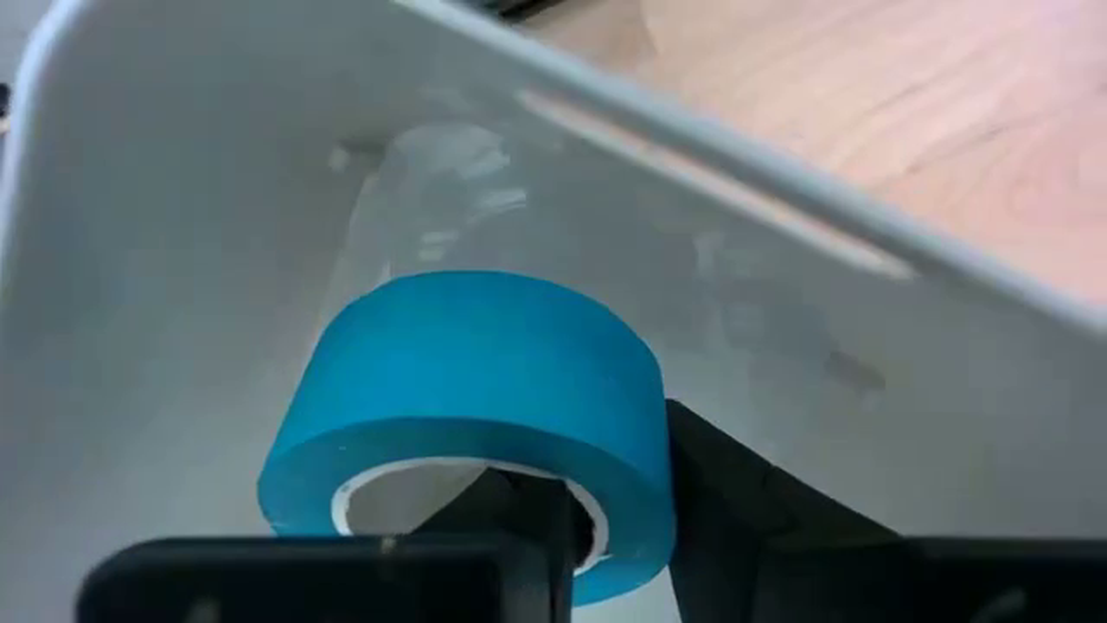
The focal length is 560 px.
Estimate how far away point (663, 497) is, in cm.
7.5
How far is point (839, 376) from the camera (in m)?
0.137
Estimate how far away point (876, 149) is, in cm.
12.2
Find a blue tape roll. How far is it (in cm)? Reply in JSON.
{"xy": [476, 416], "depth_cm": 6.6}
